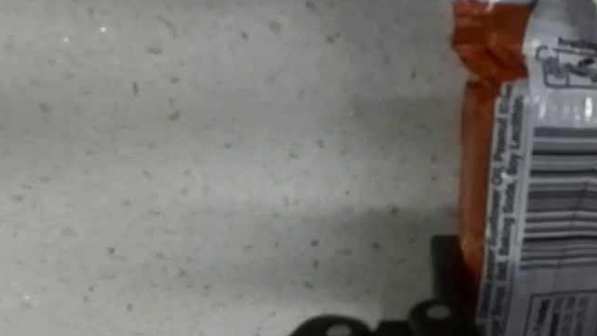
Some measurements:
The range from the camera to the surface at (321,217) is 8 in.
From where the picture was taken, the bar at (579,185) is about 5 in away.
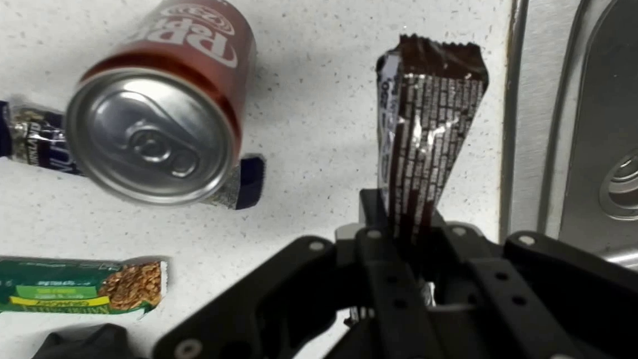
The range from the camera to the blue bar at (38,138) is 9 in.
From where the picture was taken, the steel sink at (534,116) is about 10 in away.
